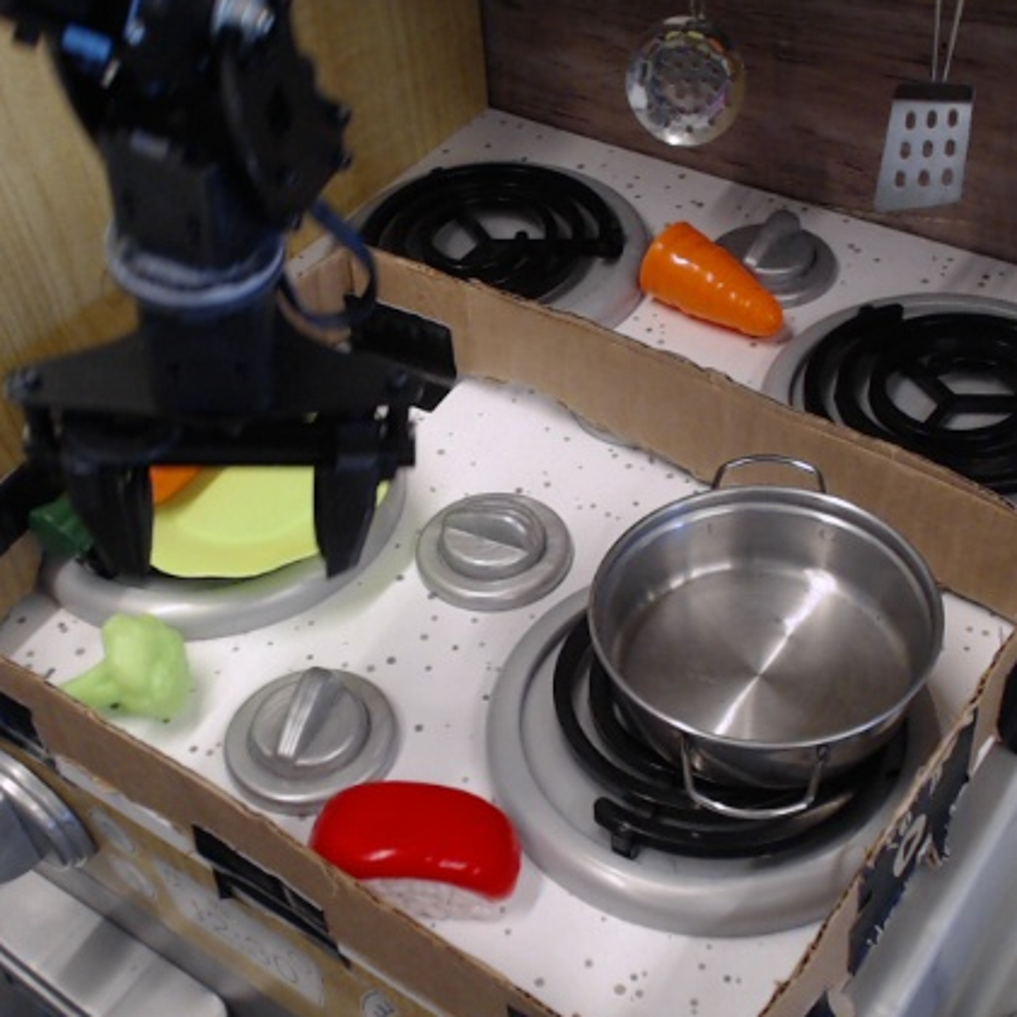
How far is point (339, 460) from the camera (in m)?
0.379
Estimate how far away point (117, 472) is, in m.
0.375
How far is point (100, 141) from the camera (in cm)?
31.8
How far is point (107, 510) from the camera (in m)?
0.387
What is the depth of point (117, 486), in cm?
37.9
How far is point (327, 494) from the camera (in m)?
0.386
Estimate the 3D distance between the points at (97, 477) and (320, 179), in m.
0.101
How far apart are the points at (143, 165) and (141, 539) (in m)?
0.132
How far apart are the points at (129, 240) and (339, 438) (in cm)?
7.8
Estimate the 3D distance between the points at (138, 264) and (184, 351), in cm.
2.5
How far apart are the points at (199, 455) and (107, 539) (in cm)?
3.7
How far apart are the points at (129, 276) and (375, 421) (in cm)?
8.2
